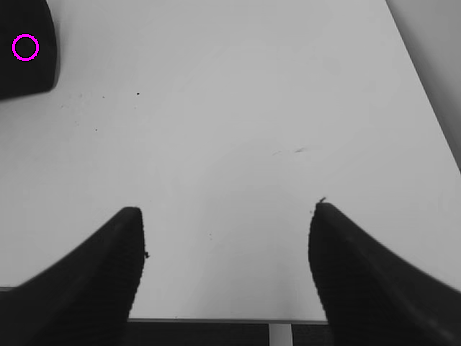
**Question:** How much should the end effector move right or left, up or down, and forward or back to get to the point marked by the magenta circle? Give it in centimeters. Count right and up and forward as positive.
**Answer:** -22.9, 2.1, 33.6

